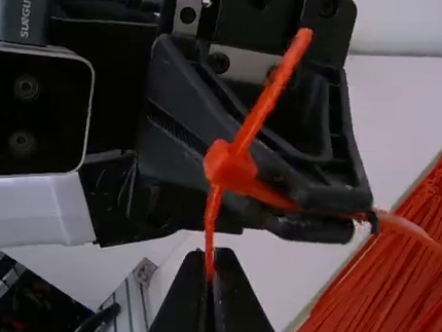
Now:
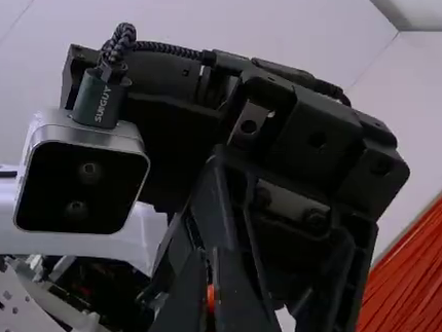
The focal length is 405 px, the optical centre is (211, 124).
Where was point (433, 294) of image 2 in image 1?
[385, 318]
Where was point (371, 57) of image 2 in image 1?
hidden
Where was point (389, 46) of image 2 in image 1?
hidden
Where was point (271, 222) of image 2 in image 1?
moved
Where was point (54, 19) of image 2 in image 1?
out of view
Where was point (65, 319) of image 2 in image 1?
out of view
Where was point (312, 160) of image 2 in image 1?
moved
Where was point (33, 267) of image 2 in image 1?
out of view
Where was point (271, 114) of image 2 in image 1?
moved
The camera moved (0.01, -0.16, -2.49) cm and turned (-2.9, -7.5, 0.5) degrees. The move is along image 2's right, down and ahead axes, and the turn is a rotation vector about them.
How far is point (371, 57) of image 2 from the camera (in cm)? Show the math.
Match in image 1: hidden, so can't triangulate
Estimated depth ≈ 87.0 cm
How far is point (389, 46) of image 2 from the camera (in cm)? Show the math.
Match in image 1: hidden, so can't triangulate
Estimated depth ≈ 86.5 cm
